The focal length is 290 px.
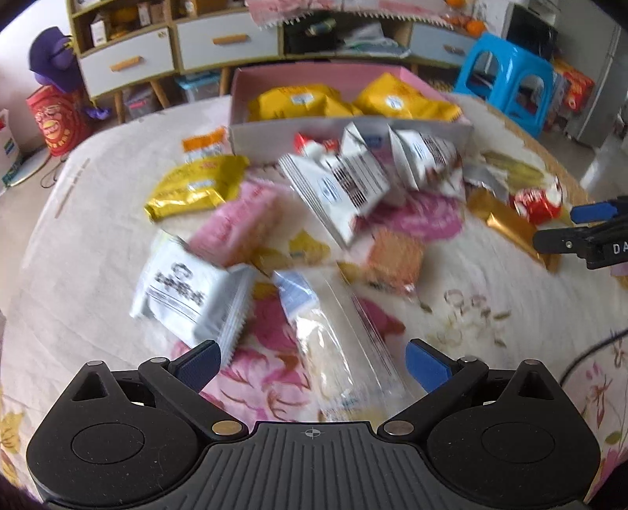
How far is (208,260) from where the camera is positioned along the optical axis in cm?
17.0

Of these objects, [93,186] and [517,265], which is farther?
[93,186]

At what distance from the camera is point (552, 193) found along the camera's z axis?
203 millimetres

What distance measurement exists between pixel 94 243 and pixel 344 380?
24.4 cm

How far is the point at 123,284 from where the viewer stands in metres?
0.192

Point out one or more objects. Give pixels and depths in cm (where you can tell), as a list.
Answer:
- pink packet (239,227): 19.3 cm
- clear plastic packet (334,337)

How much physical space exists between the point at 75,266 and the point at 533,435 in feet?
1.014

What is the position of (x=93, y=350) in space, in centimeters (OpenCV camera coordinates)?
(-15.7, 5.6, 16.0)

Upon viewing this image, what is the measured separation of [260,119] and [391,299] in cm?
22.9

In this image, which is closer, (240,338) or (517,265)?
(240,338)

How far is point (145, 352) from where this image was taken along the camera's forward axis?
164mm

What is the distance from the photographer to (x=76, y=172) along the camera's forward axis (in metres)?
0.275

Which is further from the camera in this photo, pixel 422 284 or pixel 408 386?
pixel 422 284

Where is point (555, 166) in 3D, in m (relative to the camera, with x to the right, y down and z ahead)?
(0.390, -0.170, 0.330)

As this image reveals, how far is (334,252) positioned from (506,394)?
0.531 ft

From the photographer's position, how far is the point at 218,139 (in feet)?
0.910

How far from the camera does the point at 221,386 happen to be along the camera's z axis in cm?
15.5

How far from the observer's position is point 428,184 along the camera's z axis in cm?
23.8
